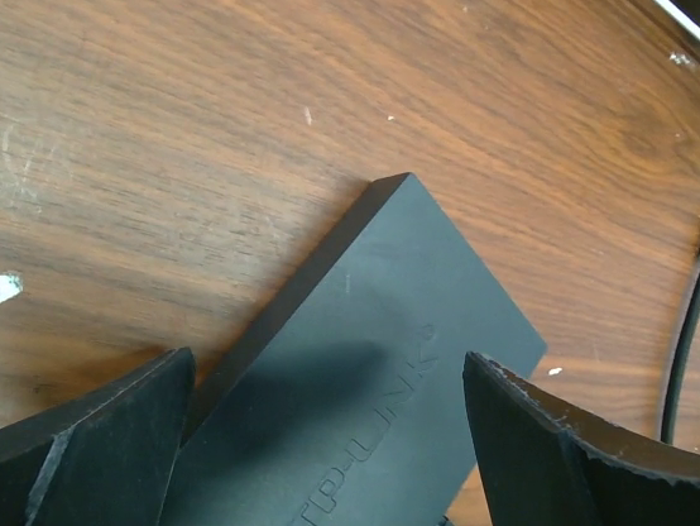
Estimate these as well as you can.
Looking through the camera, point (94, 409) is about 9.6 centimeters away.
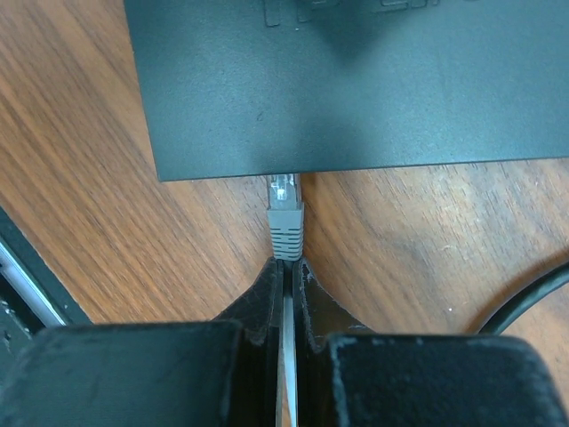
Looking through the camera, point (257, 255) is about 15.4 centimeters away.
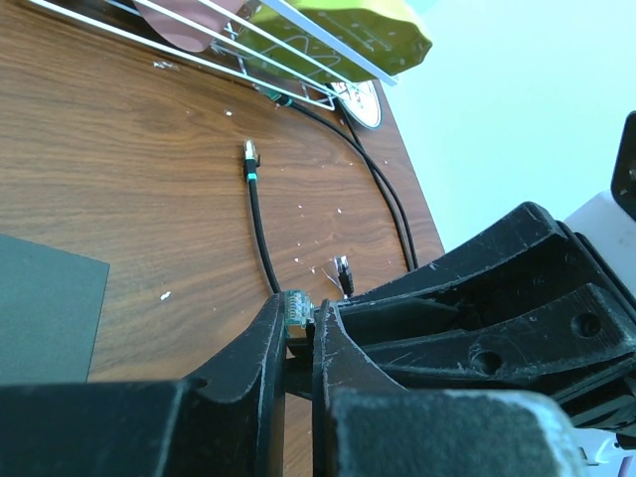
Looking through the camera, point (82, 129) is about 25.2 centimeters away.
